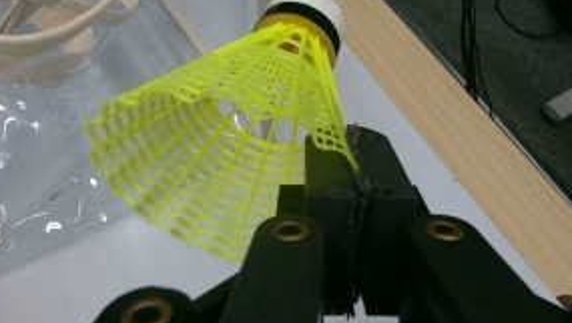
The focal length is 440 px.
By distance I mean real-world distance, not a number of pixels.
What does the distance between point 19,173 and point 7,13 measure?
14.1 centimetres

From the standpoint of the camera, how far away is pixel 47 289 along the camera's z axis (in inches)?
11.43

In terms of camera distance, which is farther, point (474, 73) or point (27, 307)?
point (474, 73)

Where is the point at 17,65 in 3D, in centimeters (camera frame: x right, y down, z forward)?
(-14.3, -5.2, 23.5)

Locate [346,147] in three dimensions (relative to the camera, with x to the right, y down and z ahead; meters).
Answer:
(0.013, -0.003, 0.096)

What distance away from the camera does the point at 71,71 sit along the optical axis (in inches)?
10.33

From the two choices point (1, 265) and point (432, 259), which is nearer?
point (432, 259)

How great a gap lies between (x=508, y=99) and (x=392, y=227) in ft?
4.49

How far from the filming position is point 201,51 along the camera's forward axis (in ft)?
1.27

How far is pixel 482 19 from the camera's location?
4.616ft

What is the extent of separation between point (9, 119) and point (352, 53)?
29.4 centimetres

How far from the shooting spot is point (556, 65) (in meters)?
1.36

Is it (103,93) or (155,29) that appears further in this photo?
(155,29)

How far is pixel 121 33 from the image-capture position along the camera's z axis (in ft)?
1.27

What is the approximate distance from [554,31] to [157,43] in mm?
1510

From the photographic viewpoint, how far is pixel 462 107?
432 millimetres

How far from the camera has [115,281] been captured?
298 millimetres

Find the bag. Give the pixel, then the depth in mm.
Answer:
[33, 85], 248 mm

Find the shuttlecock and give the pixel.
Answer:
(227, 141)
